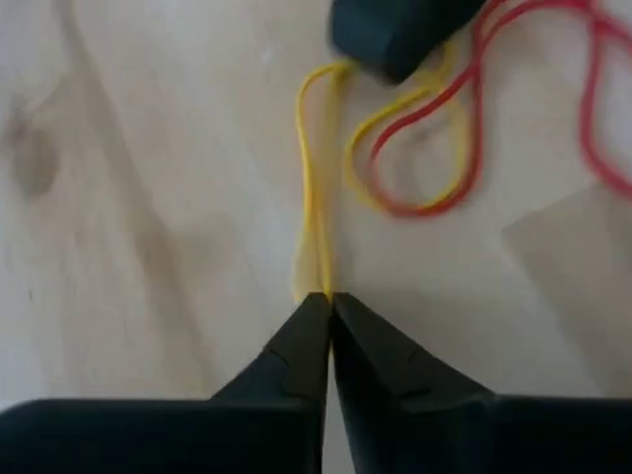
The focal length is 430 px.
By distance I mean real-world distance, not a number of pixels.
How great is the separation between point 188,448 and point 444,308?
0.09 meters

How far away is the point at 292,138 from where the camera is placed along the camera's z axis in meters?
0.12

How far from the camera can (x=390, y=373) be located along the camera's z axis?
6.6cm

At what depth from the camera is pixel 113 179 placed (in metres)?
0.13

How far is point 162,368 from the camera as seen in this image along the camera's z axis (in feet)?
0.37

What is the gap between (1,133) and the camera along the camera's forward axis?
140 mm

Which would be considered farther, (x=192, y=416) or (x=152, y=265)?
(x=152, y=265)

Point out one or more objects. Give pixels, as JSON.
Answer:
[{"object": "thin yellow rubber band", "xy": [310, 173]}, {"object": "thick dark band", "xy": [398, 26]}]

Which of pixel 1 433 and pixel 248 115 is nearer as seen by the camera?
pixel 1 433

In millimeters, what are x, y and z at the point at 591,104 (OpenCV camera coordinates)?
(73, -35, 116)

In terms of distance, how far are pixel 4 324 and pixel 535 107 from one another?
0.17 meters

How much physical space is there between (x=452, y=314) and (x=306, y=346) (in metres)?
0.05

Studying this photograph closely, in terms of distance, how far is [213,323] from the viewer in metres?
0.12

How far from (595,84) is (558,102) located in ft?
0.04

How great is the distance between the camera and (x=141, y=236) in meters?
0.12

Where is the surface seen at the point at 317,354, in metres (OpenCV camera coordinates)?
(0.000, 0.020, 0.071)

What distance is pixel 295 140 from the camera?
0.12m

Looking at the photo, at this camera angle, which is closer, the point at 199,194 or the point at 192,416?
the point at 192,416
